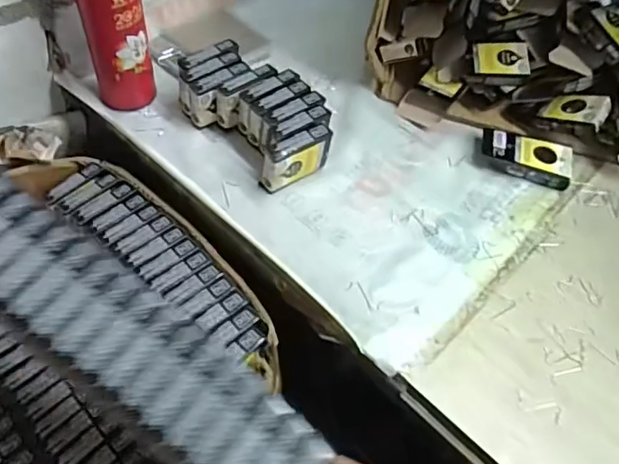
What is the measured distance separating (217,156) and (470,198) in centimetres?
27.6

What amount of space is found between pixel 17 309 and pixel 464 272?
1.264 feet

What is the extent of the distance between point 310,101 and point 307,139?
0.197 ft

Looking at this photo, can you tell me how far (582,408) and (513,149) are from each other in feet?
0.910

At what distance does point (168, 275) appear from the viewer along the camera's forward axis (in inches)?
20.23

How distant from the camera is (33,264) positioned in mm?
338

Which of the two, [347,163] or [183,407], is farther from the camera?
[347,163]

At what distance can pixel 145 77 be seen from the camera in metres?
0.594

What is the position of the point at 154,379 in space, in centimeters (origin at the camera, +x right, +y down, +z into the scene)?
(-9.9, 9.3, 33.8)

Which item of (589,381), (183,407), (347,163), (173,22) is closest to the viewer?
(183,407)

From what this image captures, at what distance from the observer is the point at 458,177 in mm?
598

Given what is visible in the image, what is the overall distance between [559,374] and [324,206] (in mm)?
256

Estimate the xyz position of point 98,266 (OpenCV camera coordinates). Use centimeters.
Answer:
(-14.2, 2.3, 35.0)

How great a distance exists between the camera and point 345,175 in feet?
1.895

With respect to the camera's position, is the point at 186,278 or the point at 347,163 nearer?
the point at 186,278

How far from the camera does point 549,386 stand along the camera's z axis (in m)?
0.465

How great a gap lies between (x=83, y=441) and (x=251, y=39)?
1.620 ft

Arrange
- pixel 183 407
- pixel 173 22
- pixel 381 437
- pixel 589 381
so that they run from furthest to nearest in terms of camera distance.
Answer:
pixel 173 22 → pixel 381 437 → pixel 589 381 → pixel 183 407

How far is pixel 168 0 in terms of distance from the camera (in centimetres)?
64.0

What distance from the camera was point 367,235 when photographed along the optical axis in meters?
0.534

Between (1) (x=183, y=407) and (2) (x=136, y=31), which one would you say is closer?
(1) (x=183, y=407)

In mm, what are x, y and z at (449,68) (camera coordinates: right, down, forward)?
(164, -194, 631)

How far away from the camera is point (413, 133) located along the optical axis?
63.6 cm
